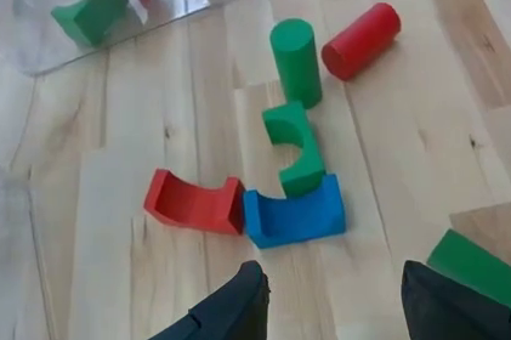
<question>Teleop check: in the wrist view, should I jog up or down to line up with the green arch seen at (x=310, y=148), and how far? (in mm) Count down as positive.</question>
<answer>-8</answer>
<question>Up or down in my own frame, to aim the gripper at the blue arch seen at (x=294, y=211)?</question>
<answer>down</answer>
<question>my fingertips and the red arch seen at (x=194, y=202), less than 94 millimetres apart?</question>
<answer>No.</answer>
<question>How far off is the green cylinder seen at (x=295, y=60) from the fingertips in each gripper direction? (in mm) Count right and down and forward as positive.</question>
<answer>-13, -63, 184</answer>
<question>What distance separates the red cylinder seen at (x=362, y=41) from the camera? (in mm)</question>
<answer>297</answer>
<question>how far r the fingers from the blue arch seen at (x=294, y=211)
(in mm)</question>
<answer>153</answer>
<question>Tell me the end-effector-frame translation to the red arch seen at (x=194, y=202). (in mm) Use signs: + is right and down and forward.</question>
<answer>-83, 30, 165</answer>
